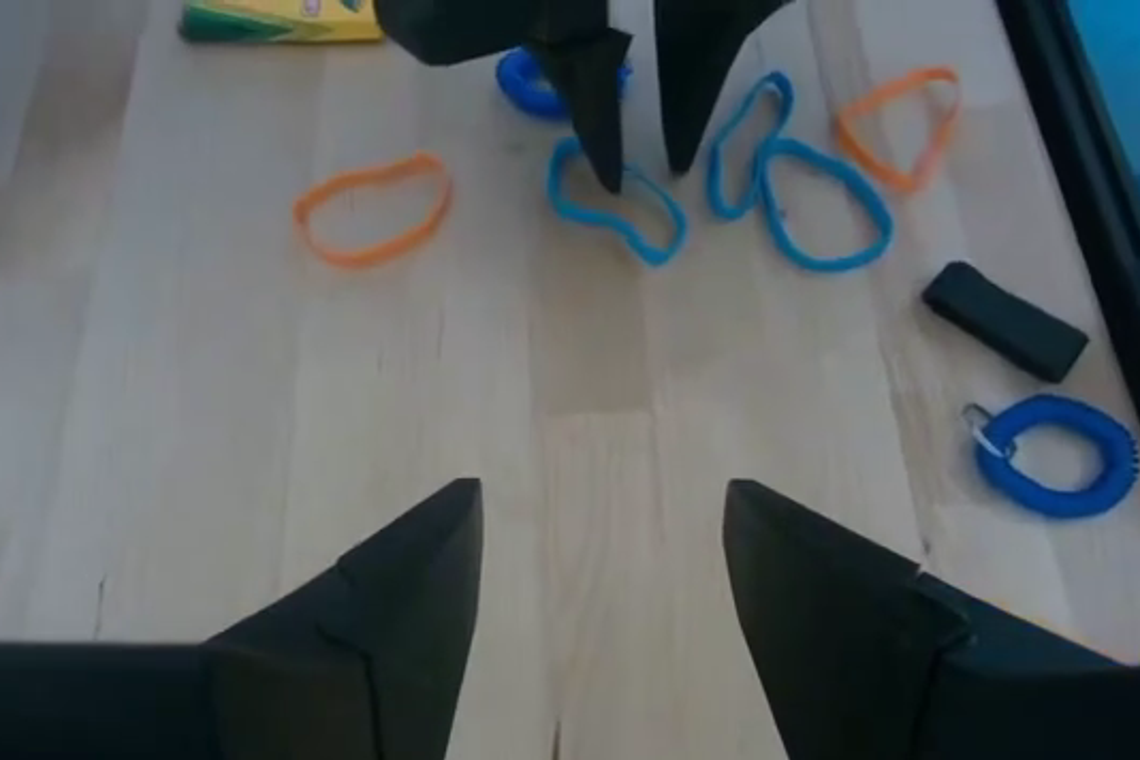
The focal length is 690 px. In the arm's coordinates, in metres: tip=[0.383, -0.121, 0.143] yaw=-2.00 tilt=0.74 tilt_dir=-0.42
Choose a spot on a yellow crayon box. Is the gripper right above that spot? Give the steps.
Yellow crayon box: pixel (255, 30)
Going straight down, the gripper lands at: (573, 603)
Offset right in the picture ≈ -0.148 m
Offset up in the picture ≈ 0.261 m
Picture right, in the arm's axes = (cos(yaw), sin(yaw)) = (cos(-2.00), sin(-2.00)) = (-0.416, -0.909)
Picture up, in the arm's axes = (-sin(yaw), cos(yaw)) = (0.909, -0.416)
Move = offset right · picture right + offset up · picture up = -0.148 · (-0.416, -0.909) + 0.261 · (0.909, -0.416) = (0.299, 0.026) m
Goal = tip + move = (0.383, -0.121) + (0.299, 0.026) = (0.682, -0.095) m
Distance to move = √(0.299² + 0.026²) = 0.300 m
Lined up (within 0.02 m)? 0.300 ≥ 0.02, so no
